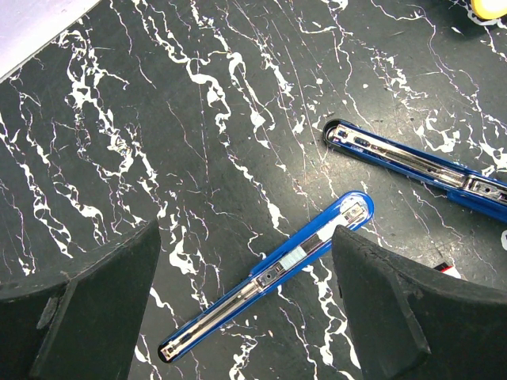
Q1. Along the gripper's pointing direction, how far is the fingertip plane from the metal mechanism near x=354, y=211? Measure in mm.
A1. Looks like 108 mm.

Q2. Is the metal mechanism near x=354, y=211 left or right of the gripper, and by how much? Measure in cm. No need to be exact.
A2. Best guess: 11 cm to the right.

